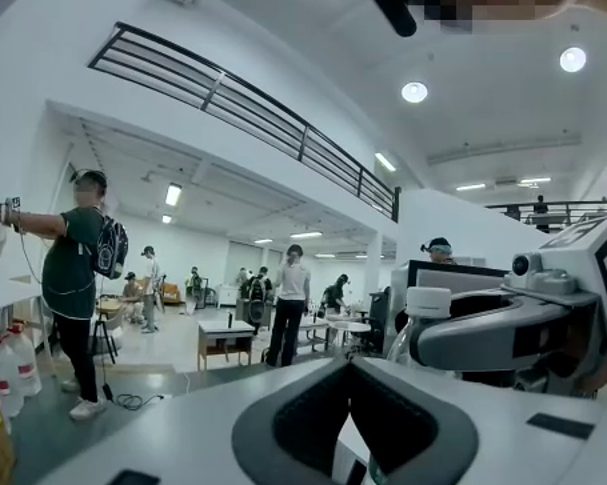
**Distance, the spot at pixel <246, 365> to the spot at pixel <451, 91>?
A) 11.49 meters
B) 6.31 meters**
B)

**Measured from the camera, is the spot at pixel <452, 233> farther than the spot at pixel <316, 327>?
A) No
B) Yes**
B)

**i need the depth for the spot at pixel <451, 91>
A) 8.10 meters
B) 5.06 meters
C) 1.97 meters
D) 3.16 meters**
D)

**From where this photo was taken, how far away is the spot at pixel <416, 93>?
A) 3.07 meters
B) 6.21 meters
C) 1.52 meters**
A)

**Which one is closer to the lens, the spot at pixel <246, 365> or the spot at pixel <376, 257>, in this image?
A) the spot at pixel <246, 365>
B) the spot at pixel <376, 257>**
A)

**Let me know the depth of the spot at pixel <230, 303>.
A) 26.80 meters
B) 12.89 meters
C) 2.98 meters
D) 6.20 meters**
D)

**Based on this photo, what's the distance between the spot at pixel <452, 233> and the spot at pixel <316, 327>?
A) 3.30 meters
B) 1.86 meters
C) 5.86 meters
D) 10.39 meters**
A)

